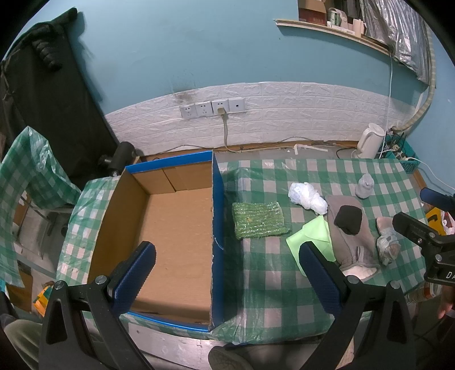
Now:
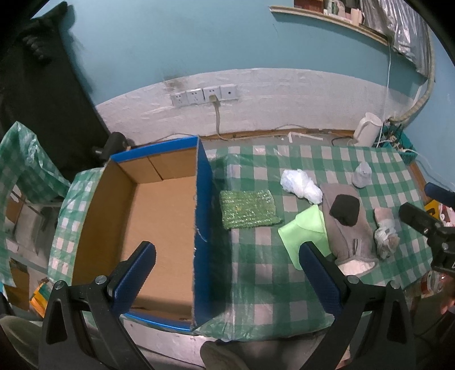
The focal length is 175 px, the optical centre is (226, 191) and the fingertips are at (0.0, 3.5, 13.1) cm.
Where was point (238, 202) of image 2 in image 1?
[249, 213]
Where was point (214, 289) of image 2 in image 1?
[227, 295]
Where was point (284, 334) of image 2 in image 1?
[291, 336]
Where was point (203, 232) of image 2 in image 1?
[220, 241]
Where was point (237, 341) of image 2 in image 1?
[247, 343]
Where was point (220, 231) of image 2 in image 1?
[232, 241]
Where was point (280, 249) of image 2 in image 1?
[288, 257]
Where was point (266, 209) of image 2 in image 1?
[276, 220]
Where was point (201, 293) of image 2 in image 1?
[217, 297]
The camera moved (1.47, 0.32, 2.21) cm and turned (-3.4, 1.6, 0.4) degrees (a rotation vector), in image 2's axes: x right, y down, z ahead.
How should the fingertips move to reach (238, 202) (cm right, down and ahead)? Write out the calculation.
Match in image 1: (249, 213)
Lens distortion: small
Without the rotation = (249, 213) rotated by (3.4, -1.6, -0.4) degrees = (244, 202)
Shift in x = 244 - 238 = 6 px, too small to triangulate
Depth ~ 32.3 cm
Right of the camera ~ 2.3 cm
Down from the camera ~ 1.9 cm
Offset = (right, down, depth) - fingertips = (2.3, 1.9, 32.3) - (0.0, 3.5, 13.1) = (2.3, -1.6, 19.2) cm
Between the fingers? no
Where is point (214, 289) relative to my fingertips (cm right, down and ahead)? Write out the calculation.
Match in image 1: (227, 295)
Lens distortion: too large to triangulate
Depth ~ 25.9 cm
Right of the camera ~ -2.0 cm
Down from the camera ~ 16.2 cm
Offset = (right, down, depth) - fingertips = (-2.0, 16.2, 25.9) - (0.0, 3.5, 13.1) = (-2.0, 12.7, 12.8) cm
Between the fingers? no
